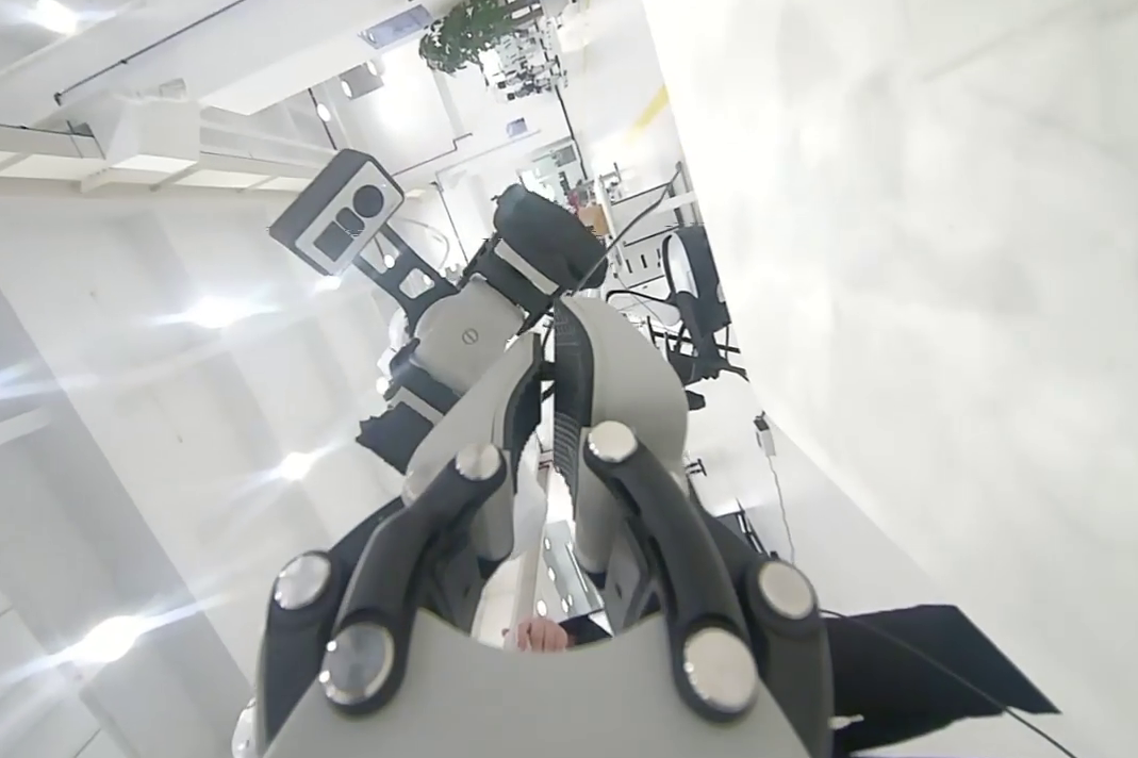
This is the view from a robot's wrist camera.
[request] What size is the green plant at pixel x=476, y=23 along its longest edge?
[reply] 105 cm.
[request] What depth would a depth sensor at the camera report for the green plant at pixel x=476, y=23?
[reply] 516 cm.
